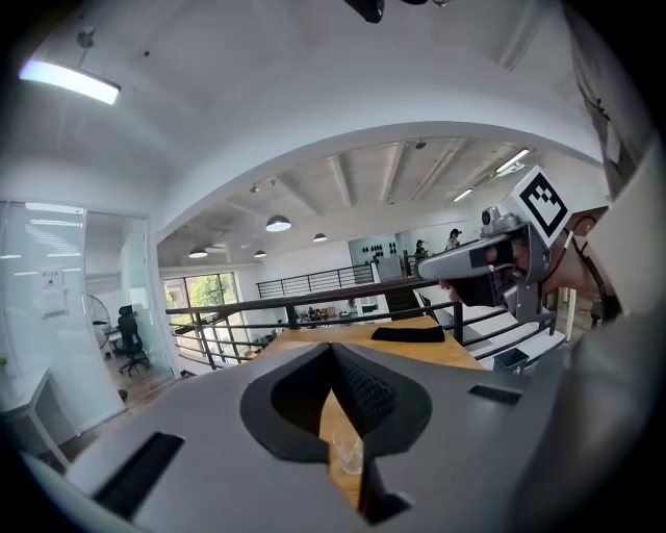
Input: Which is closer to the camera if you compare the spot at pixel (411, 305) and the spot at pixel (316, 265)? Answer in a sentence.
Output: Weighing the spot at pixel (411, 305) against the spot at pixel (316, 265) for camera distance, the nearer is the spot at pixel (411, 305).
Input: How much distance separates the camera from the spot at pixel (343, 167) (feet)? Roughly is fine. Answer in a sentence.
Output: The camera sees the spot at pixel (343, 167) at a depth of 12 feet.
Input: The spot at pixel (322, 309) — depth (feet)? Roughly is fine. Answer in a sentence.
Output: The image puts the spot at pixel (322, 309) at a depth of 25 feet.
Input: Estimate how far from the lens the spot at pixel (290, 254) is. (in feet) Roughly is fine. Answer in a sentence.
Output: Seen from the camera, the spot at pixel (290, 254) lies at a depth of 25 feet.
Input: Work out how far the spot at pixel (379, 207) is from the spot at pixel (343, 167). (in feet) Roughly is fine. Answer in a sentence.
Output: A straight line from the spot at pixel (379, 207) to the spot at pixel (343, 167) would be 11 feet long.
